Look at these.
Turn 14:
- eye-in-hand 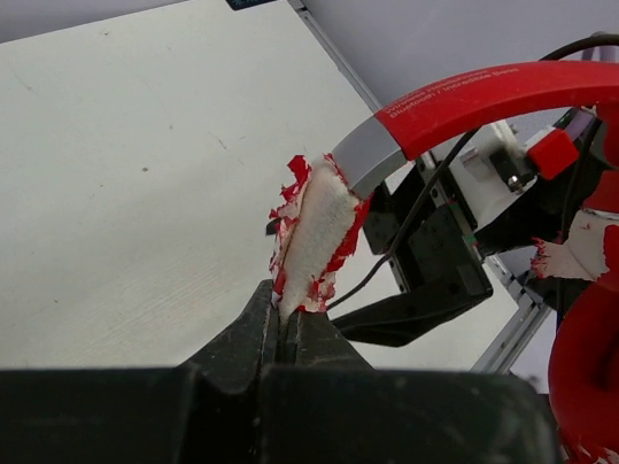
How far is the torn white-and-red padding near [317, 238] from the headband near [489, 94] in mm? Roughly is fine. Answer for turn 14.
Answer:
51
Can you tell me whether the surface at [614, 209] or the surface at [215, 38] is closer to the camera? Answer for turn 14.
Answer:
surface at [614, 209]
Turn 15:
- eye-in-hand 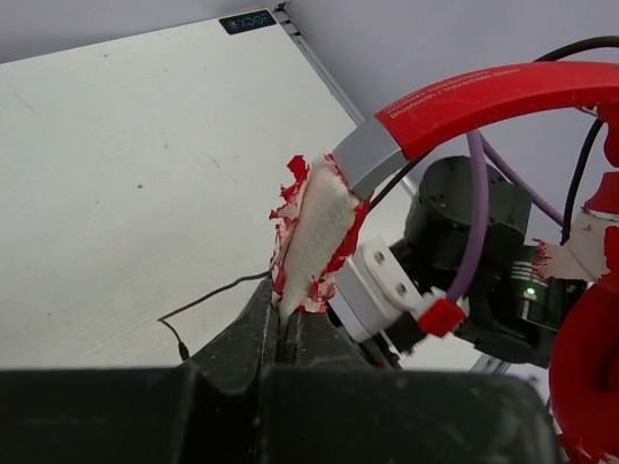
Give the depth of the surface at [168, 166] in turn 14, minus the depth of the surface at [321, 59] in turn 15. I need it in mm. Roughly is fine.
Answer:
-292
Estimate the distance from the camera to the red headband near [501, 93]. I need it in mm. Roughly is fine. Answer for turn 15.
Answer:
103
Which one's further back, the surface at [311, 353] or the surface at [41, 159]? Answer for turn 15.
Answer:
surface at [41, 159]
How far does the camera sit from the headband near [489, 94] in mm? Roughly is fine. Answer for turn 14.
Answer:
103
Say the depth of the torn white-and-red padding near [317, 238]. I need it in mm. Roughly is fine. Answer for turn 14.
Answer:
108
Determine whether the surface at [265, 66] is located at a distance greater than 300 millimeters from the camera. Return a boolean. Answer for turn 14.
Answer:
true
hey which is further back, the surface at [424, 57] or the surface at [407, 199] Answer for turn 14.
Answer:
surface at [424, 57]
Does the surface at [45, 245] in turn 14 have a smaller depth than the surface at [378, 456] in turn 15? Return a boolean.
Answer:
false
